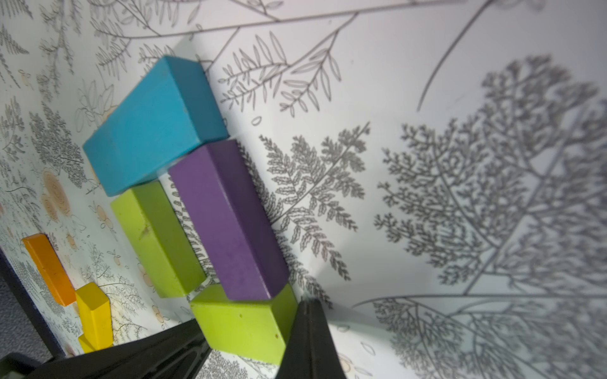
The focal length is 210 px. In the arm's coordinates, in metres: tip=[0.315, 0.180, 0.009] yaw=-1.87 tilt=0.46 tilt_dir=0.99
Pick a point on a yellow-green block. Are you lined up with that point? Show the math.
Yellow-green block: at (142, 208)
Where the gripper would land: (309, 308)
Offset right in the image ≈ -0.085 m
Offset up in the image ≈ 0.035 m
Image right, in the arm's axes = (cos(yaw), sin(yaw)) = (cos(-1.87), sin(-1.87)) = (-0.295, -0.956)
Image up, in the arm's axes = (-sin(yaw), cos(yaw)) = (0.956, -0.295)
Move = offset right * image right + offset up * image up = -0.085 * (-0.295, -0.956) + 0.035 * (0.956, -0.295) = (0.059, 0.071) m
Target = tip + move = (0.315, 0.180) + (0.059, 0.071) = (0.374, 0.251) m
Length of the move = sqrt(0.059^2 + 0.071^2) = 0.092 m
Lined up (within 0.02 m)? 0.092 >= 0.02, so no
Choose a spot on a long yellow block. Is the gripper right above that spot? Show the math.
Long yellow block: at (93, 302)
Where the gripper would land: (309, 308)
Offset right in the image ≈ -0.231 m
Offset up in the image ≈ -0.089 m, after correcting for the viewing angle (in raw pixels, the point is above the landing spot)
Image right, in the arm's axes = (cos(yaw), sin(yaw)) = (cos(-1.87), sin(-1.87)) = (-0.295, -0.956)
Image up, in the arm's axes = (-sin(yaw), cos(yaw)) = (0.956, -0.295)
Move = offset right * image right + offset up * image up = -0.231 * (-0.295, -0.956) + (-0.089) * (0.956, -0.295) = (-0.017, 0.247) m
Target = tip + move = (0.315, 0.180) + (-0.017, 0.247) = (0.298, 0.427) m
Length of the move = sqrt((-0.017)^2 + 0.247^2) = 0.248 m
Lined up (within 0.02 m)? 0.248 >= 0.02, so no
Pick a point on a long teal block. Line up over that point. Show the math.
Long teal block: at (167, 119)
Where the gripper would land: (309, 308)
Offset right in the image ≈ -0.050 m
Offset up in the image ≈ 0.077 m
Image right, in the arm's axes = (cos(yaw), sin(yaw)) = (cos(-1.87), sin(-1.87)) = (-0.295, -0.956)
Image up, in the arm's axes = (-sin(yaw), cos(yaw)) = (0.956, -0.295)
Move = offset right * image right + offset up * image up = -0.050 * (-0.295, -0.956) + 0.077 * (0.956, -0.295) = (0.088, 0.025) m
Target = tip + move = (0.315, 0.180) + (0.088, 0.025) = (0.403, 0.205) m
Length of the move = sqrt(0.088^2 + 0.025^2) = 0.091 m
Lined up before moving (within 0.02 m)? 0.091 >= 0.02, so no
